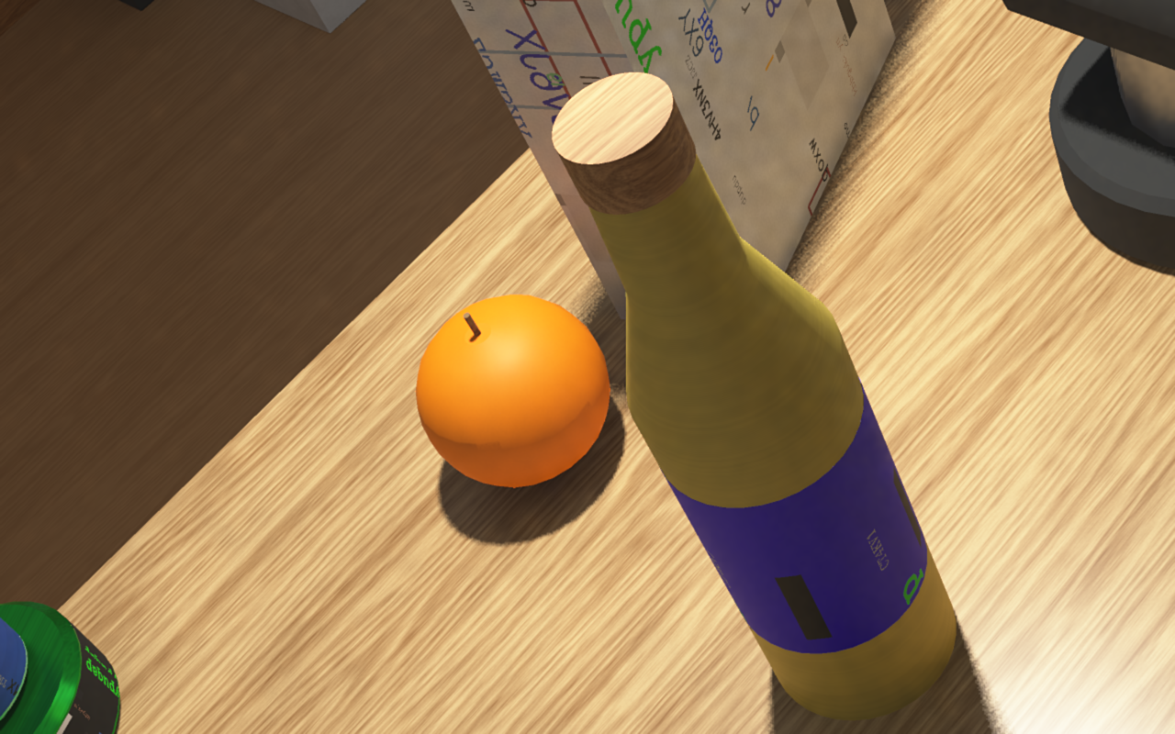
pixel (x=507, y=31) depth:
620 mm
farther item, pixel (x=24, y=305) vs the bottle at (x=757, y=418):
Pixel (x=24, y=305)
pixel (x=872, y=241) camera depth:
711 mm
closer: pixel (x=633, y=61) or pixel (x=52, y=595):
Pixel (x=633, y=61)
